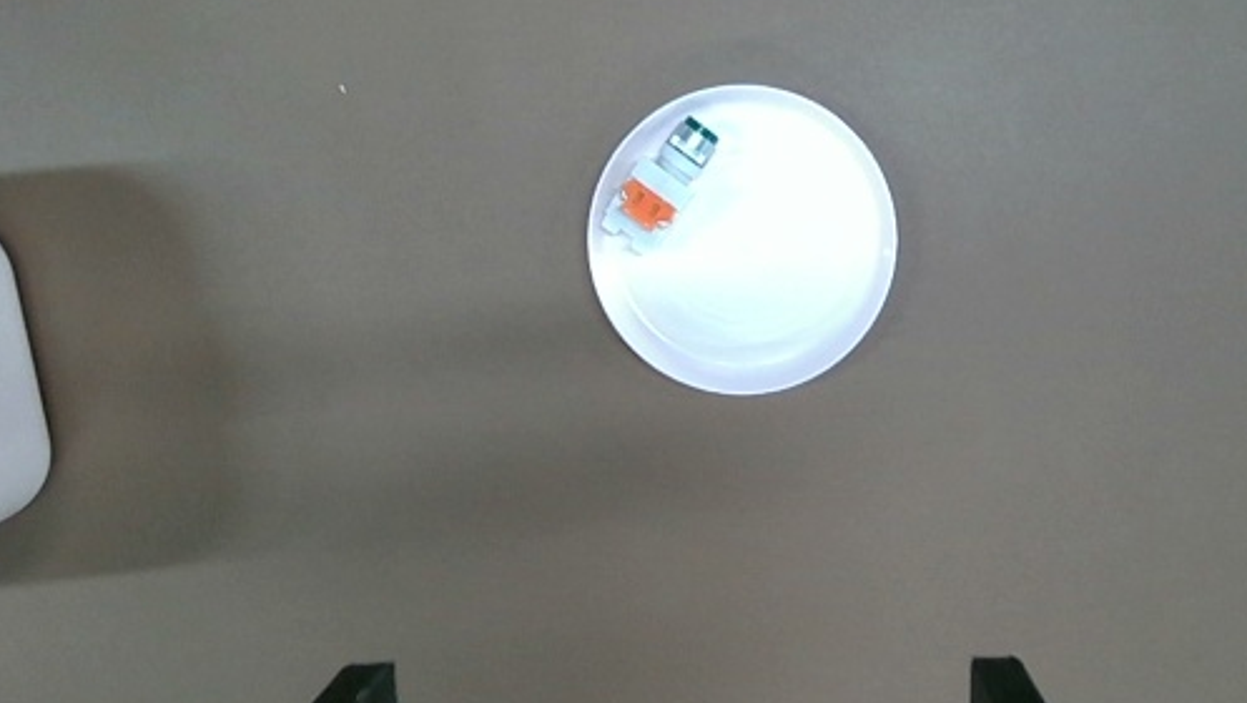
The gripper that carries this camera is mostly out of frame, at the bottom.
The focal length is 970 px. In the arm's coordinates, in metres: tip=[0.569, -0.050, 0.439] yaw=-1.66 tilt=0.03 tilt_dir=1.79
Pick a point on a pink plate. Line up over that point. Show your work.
Pink plate: pixel (794, 284)
Where the gripper would land: (741, 333)
Error right in the picture ~ 0.033 m
Error up in the picture ~ 0.029 m
Picture right, in the arm's axes = (cos(yaw), sin(yaw)) = (cos(-1.66), sin(-1.66)) = (-0.089, -0.996)
Picture up, in the arm's axes = (-sin(yaw), cos(yaw)) = (0.996, -0.089)
Move = error right * picture right + error up * picture up = 0.033 * (-0.089, -0.996) + 0.029 * (0.996, -0.089) = (0.026, -0.035) m
Goal = tip + move = (0.569, -0.050) + (0.026, -0.035) = (0.595, -0.085) m
Length of the move = sqrt(0.026**2 + (-0.035)**2) = 0.044 m
Lined up to begin with (within 0.02 m)? 0.044 >= 0.02, so no
